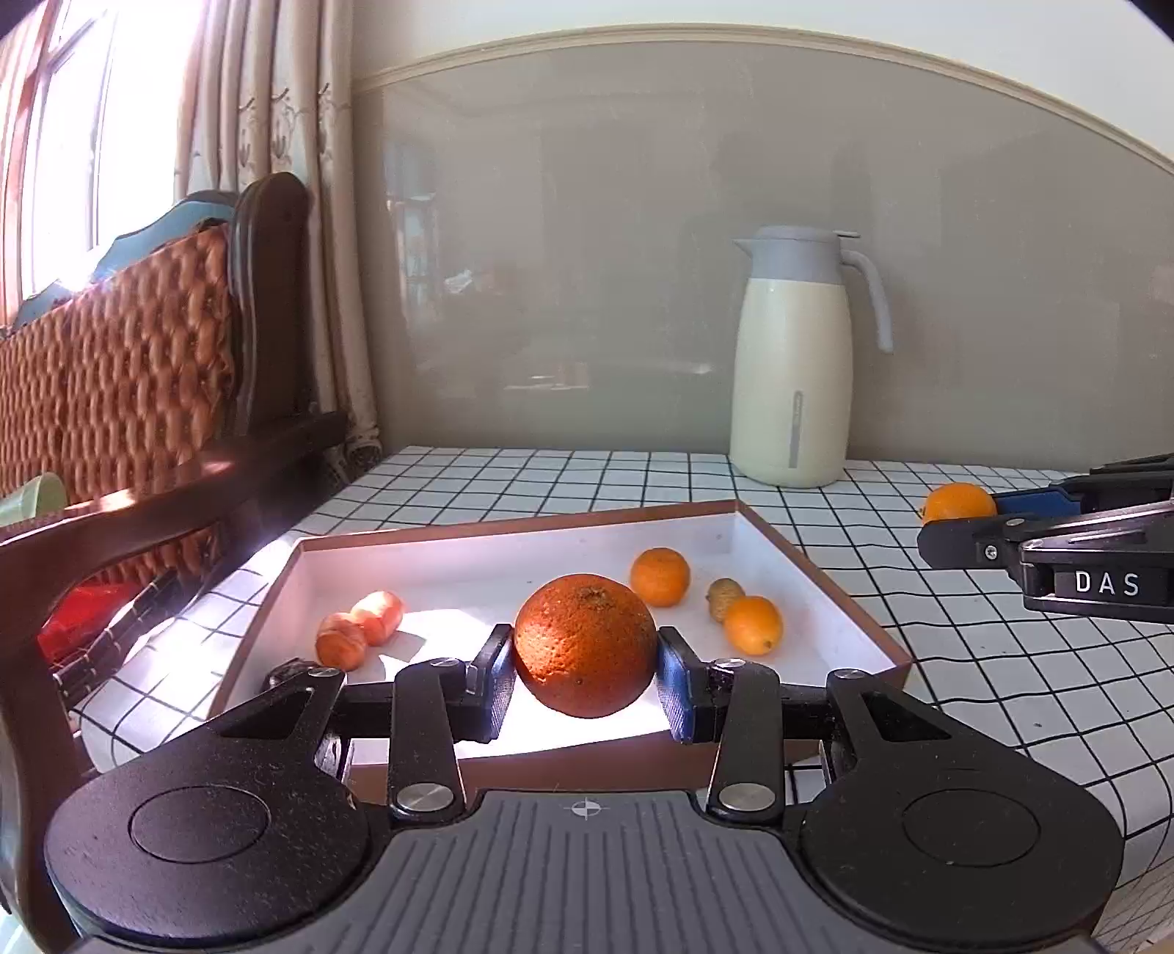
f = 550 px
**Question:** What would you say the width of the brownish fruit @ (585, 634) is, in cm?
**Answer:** 3.6 centimetres.

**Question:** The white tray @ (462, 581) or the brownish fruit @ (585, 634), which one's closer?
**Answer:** The brownish fruit.

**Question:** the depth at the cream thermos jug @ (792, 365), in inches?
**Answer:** 19.6 inches.

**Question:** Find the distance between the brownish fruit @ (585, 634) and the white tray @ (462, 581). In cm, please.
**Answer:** 26.7 centimetres.

